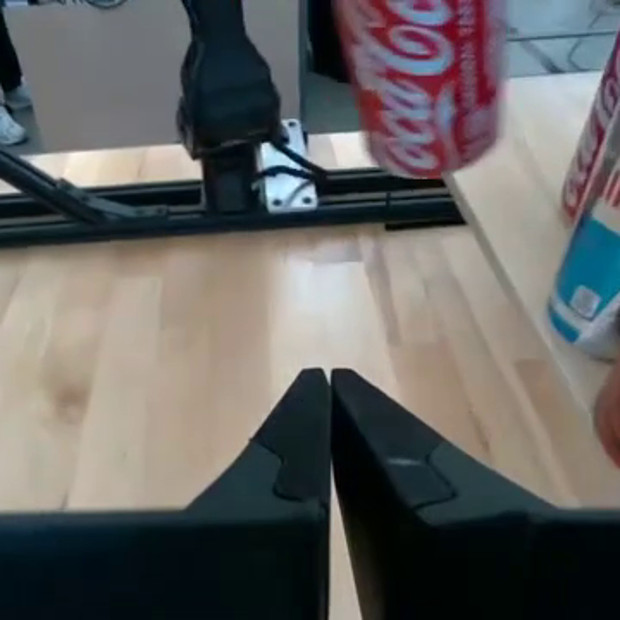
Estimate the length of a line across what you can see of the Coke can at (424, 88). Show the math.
True span ≈ 5.8 cm
Edge pixels: (355, 88), (498, 88)
Span in pixels = 498 − 355 = 143 px
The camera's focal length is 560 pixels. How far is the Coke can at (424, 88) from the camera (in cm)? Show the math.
Depth = focal length × true span / span in pixels = 560 × 5.8 / 143 = 22.7 cm
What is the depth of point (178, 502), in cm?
36.7
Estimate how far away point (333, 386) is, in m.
0.098
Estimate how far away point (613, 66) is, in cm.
27.1
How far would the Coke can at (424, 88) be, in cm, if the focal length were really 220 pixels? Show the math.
Depth = focal length × true span / span in pixels = 220 × 5.8 / 143 = 8.9 cm
